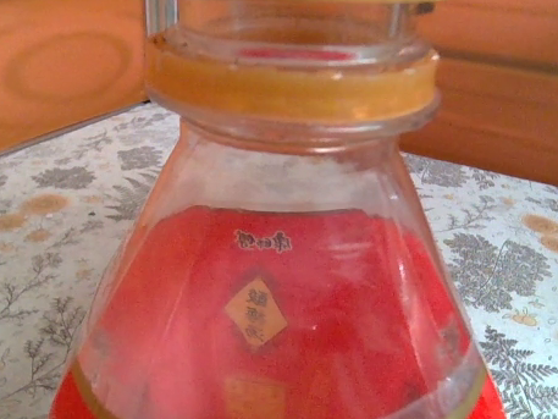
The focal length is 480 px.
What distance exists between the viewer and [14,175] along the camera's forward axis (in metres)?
0.483

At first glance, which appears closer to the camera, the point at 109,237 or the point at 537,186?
the point at 109,237

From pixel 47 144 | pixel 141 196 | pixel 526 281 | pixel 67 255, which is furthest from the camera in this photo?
pixel 47 144

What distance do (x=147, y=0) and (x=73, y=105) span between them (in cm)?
21.0

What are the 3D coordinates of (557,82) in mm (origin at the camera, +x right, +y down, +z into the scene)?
(336, -153, 587)

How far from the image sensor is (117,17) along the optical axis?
2.304 feet

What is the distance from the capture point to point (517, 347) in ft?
1.046

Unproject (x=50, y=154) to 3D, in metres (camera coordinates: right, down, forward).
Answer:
(-0.258, -0.062, 0.535)

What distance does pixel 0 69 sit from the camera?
55.1cm

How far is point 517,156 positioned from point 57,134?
1.943ft

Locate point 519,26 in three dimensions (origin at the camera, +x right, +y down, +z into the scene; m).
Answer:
(0.286, -0.217, 0.581)

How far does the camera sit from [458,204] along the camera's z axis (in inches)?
20.21

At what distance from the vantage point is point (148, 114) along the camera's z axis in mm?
696

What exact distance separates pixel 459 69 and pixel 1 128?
57.3cm

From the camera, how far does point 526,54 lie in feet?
1.932

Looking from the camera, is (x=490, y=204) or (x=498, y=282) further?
(x=490, y=204)

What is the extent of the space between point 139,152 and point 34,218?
17.9cm

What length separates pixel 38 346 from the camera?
0.280 metres

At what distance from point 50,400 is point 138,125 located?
46.2 centimetres

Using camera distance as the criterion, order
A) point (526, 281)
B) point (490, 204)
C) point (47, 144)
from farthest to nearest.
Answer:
point (47, 144) > point (490, 204) > point (526, 281)

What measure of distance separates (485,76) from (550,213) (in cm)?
20.1

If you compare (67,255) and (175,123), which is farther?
(175,123)

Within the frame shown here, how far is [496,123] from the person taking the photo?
2.069 feet
